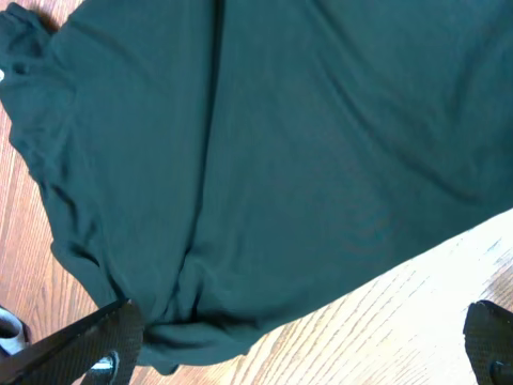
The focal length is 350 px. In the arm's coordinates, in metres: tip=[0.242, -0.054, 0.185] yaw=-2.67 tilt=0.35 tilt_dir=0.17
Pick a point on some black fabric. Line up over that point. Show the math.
Black fabric: pixel (266, 142)
Going straight down, the gripper lands at: (387, 159)
Gap right in the image ≈ -0.104 m
Gap up in the image ≈ 0.006 m
Image right, in the arm's axes = (cos(yaw), sin(yaw)) = (cos(-2.67), sin(-2.67)) = (-0.891, -0.454)
Image up, in the arm's axes = (-sin(yaw), cos(yaw)) = (0.454, -0.891)
Move = gap right * image right + gap up * image up = -0.104 * (-0.891, -0.454) + 0.006 * (0.454, -0.891) = (0.095, 0.042) m
Target = tip + move = (0.242, -0.054) + (0.095, 0.042) = (0.337, -0.012) m
Distance to move = sqrt(0.095^2 + 0.042^2) = 0.104 m
Lined up already (within 0.02 m)? 0.104 >= 0.02, so no
